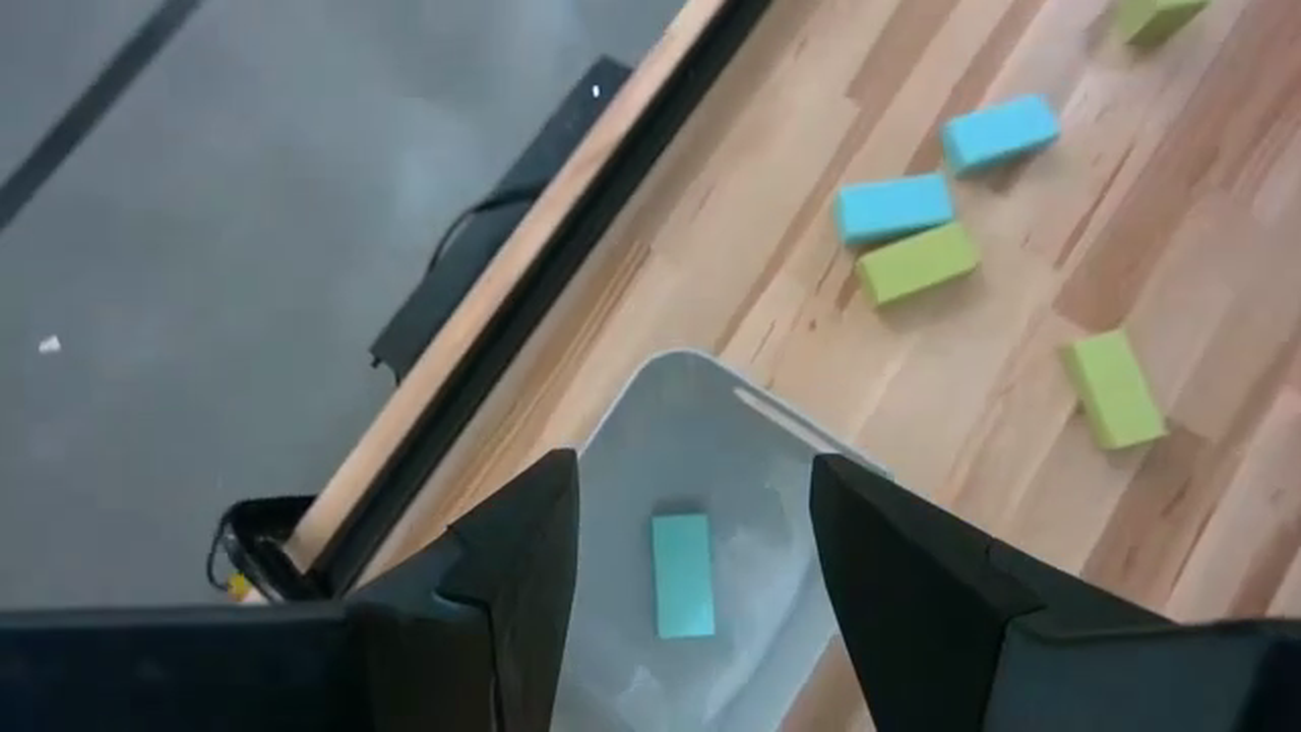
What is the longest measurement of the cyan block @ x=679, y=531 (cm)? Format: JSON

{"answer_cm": 6.1}

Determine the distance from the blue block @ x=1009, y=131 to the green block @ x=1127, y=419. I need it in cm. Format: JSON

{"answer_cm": 17.4}

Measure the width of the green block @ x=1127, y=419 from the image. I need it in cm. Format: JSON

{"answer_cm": 3.4}

